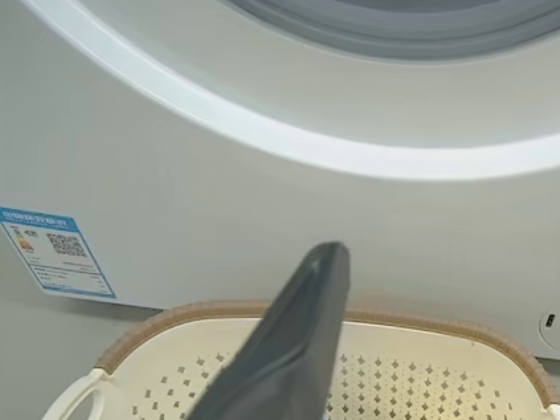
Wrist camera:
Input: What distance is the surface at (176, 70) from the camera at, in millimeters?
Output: 408 mm.
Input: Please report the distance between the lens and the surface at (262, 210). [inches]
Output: It's about 17.9 in away.
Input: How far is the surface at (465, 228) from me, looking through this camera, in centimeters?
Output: The depth is 41.6 cm.
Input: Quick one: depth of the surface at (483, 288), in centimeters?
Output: Somewhere near 46.0 cm.
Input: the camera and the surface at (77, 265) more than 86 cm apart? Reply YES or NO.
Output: NO
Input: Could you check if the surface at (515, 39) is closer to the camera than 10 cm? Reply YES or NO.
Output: NO
